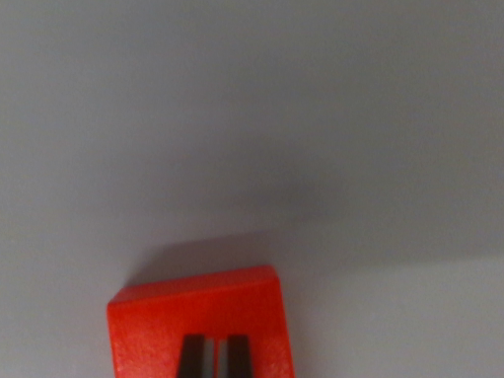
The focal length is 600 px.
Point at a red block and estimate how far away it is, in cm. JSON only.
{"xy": [219, 306], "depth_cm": 15.4}
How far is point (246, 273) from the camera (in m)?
0.166
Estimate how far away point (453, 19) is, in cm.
17.4
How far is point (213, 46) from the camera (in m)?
0.173
